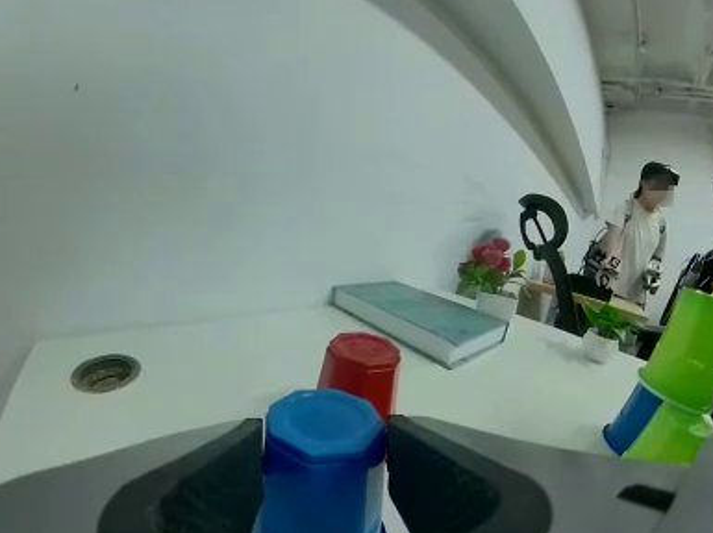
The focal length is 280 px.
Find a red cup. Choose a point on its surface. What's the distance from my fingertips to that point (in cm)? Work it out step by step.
Where the fingertips would meet: at (342, 414), depth ~ 11.0 cm
Red cup: at (360, 365), depth ~ 16.2 cm
Forward = object depth - fingertip depth = 16.2 - 11.0 = 5.2 cm
Right of the fingertips ~ 1.4 cm
Down from the fingertips ~ -0.6 cm
Straight-line distance = sqrt(forward**2 + right**2 + down**2) = sqrt(5.2**2 + 1.4**2 + (-0.6)**2) = 5.4 cm
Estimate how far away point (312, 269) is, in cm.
46.0
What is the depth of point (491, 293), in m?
0.425
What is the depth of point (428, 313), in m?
0.402
